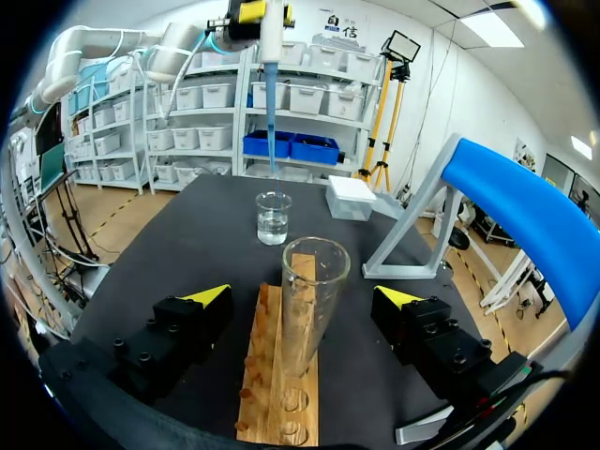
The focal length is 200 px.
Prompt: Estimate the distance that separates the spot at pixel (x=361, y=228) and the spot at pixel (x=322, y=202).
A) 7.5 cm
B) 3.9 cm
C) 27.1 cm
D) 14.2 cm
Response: D) 14.2 cm

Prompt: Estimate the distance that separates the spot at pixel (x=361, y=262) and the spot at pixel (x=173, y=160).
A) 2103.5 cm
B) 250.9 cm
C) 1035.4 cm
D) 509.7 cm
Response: B) 250.9 cm

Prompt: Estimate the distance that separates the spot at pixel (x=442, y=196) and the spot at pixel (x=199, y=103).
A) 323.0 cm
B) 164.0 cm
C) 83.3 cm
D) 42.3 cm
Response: A) 323.0 cm

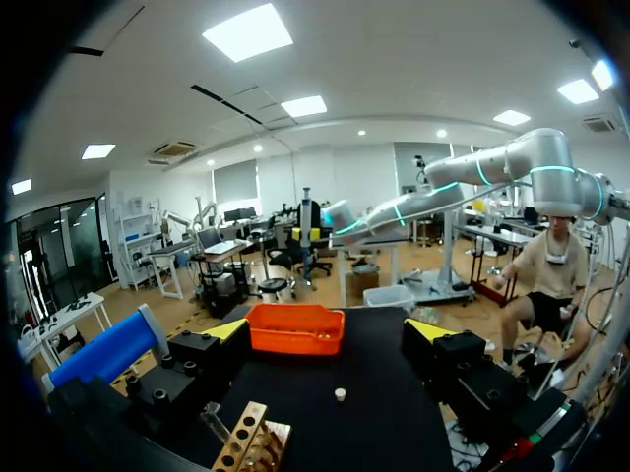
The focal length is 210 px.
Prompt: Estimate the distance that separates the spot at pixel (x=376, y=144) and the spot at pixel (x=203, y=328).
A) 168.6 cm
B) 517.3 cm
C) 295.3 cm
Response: B) 517.3 cm

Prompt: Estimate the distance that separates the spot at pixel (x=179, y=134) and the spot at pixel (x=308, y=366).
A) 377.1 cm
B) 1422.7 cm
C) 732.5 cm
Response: A) 377.1 cm

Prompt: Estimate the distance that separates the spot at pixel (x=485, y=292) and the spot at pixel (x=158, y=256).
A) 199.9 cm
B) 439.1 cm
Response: B) 439.1 cm

